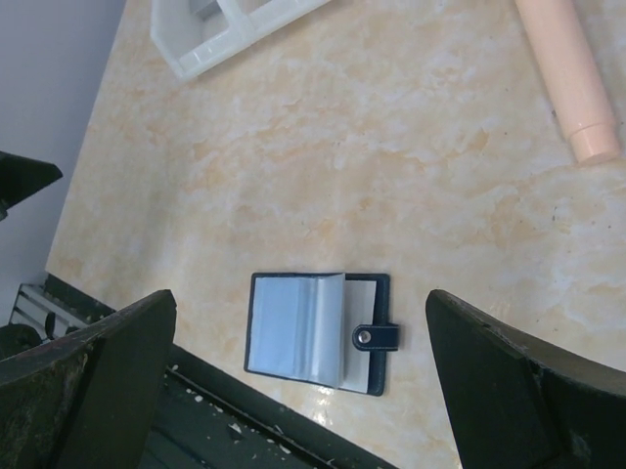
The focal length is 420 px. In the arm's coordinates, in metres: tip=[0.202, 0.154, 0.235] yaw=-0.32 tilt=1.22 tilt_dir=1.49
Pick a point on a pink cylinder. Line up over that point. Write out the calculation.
Pink cylinder: at (571, 78)
Spot straight below the gripper: (463, 330)
Gap right in the image: about 0.101 m
Gap up in the image: about 0.166 m
Image right, in the arm's axes = (cos(yaw), sin(yaw)) = (cos(-0.32), sin(-0.32)) = (0.949, -0.315)
Image up, in the arm's axes = (-sin(yaw), cos(yaw)) = (0.315, 0.949)
Move = gap right * image right + gap up * image up = 0.101 * (0.949, -0.315) + 0.166 * (0.315, 0.949) = (0.148, 0.126) m
New position = tip + move = (0.202, 0.154) + (0.148, 0.126) = (0.350, 0.280) m
Length of the move = sqrt(0.148^2 + 0.126^2) = 0.194 m
Lined up before moving (within 0.02 m)? 0.194 >= 0.02, so no
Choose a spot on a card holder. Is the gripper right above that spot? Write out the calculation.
Card holder: at (317, 332)
Spot straight below the gripper: (463, 330)
Gap right in the image: about -0.128 m
Gap up in the image: about 0.002 m
Image right, in the arm's axes = (cos(yaw), sin(yaw)) = (cos(-0.32), sin(-0.32)) = (0.949, -0.315)
Image up, in the arm's axes = (-sin(yaw), cos(yaw)) = (0.315, 0.949)
Move = gap right * image right + gap up * image up = -0.128 * (0.949, -0.315) + 0.002 * (0.315, 0.949) = (-0.121, 0.042) m
New position = tip + move = (0.202, 0.154) + (-0.121, 0.042) = (0.081, 0.196) m
Length of the move = sqrt((-0.121)^2 + 0.042^2) = 0.128 m
Lined up (within 0.02 m)? 0.128 >= 0.02, so no
